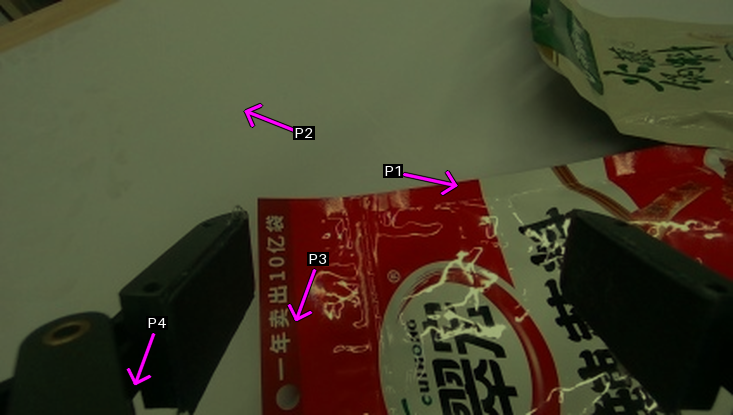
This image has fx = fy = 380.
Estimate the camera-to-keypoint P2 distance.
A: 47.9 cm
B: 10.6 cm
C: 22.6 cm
C
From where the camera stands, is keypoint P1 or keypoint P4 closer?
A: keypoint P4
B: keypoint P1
A
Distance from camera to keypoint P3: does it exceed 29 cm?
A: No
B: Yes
A
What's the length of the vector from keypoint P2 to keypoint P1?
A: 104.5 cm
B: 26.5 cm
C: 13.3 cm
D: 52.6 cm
C
